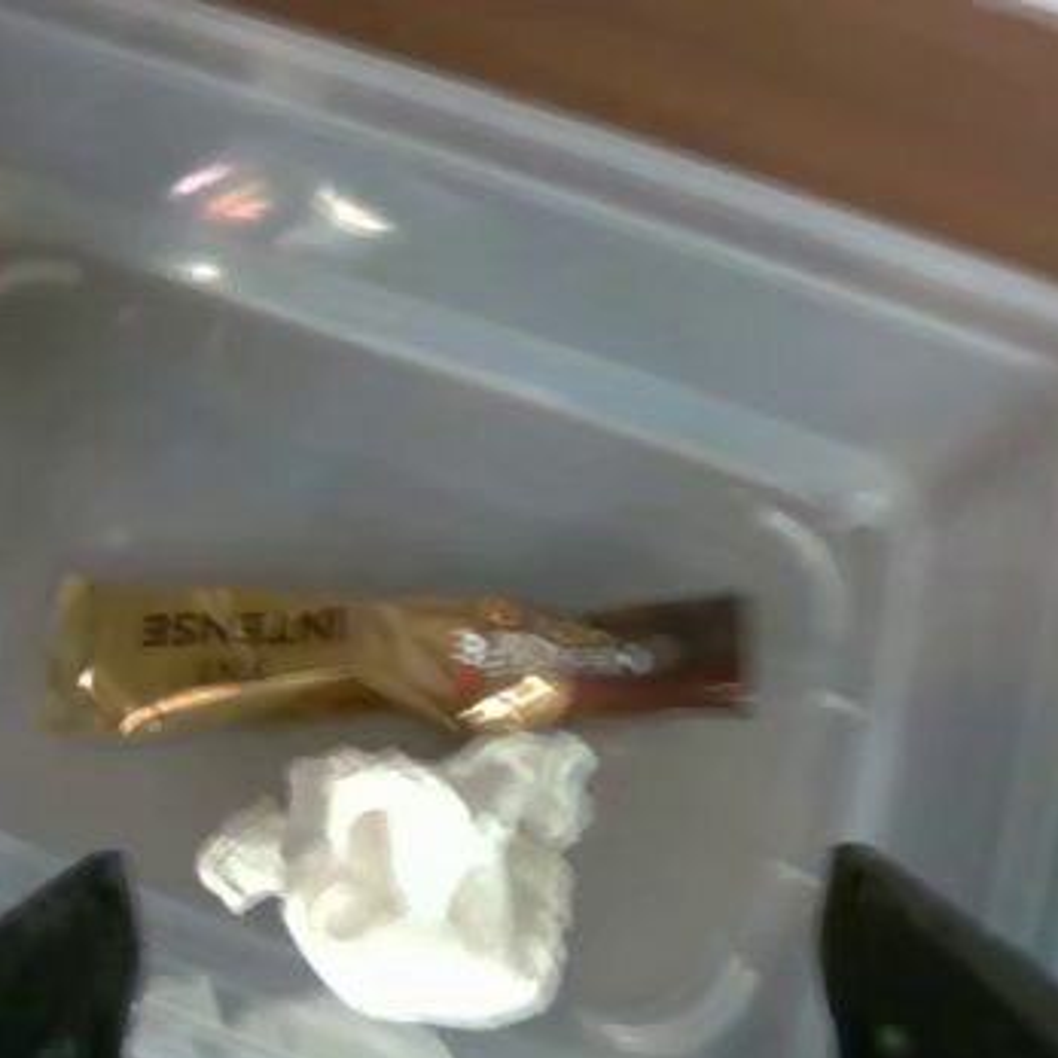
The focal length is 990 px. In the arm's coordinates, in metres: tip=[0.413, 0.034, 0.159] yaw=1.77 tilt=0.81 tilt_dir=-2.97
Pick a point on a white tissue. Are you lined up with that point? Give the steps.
White tissue: at (407, 858)
Going straight down, the gripper lands at: (464, 908)
Error right in the image ≈ -0.011 m
Error up in the image ≈ 0.009 m
Image right, in the arm's axes = (cos(yaw), sin(yaw)) = (cos(1.77), sin(1.77)) = (-0.198, 0.980)
Image up, in the arm's axes = (-sin(yaw), cos(yaw)) = (-0.980, -0.198)
Move = error right × image right + error up × image up = -0.011 × (-0.198, 0.980) + 0.009 × (-0.980, -0.198) = (-0.007, -0.013) m
Goal = tip + move = (0.413, 0.034) + (-0.007, -0.013) = (0.406, 0.021) m
Length of the move = √((-0.007)² + (-0.013)²) = 0.015 m
Lined up (within 0.02 m)? 0.015 < 0.02, so yes
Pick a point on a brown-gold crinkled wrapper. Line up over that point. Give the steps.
Brown-gold crinkled wrapper: at (175, 660)
Going straight down, the gripper lands at: (464, 908)
Error right in the image ≈ -0.073 m
Error up in the image ≈ 0.059 m
Image right, in the arm's axes = (cos(yaw), sin(yaw)) = (cos(1.77), sin(1.77)) = (-0.198, 0.980)
Image up, in the arm's axes = (-sin(yaw), cos(yaw)) = (-0.980, -0.198)
Move = error right × image right + error up × image up = -0.073 × (-0.198, 0.980) + 0.059 × (-0.980, -0.198) = (-0.043, -0.083) m
Goal = tip + move = (0.413, 0.034) + (-0.043, -0.083) = (0.370, -0.049) m
Length of the move = √((-0.043)² + (-0.083)²) = 0.093 m
Lined up to begin with (within 0.02 m)? 0.093 ≥ 0.02, so no
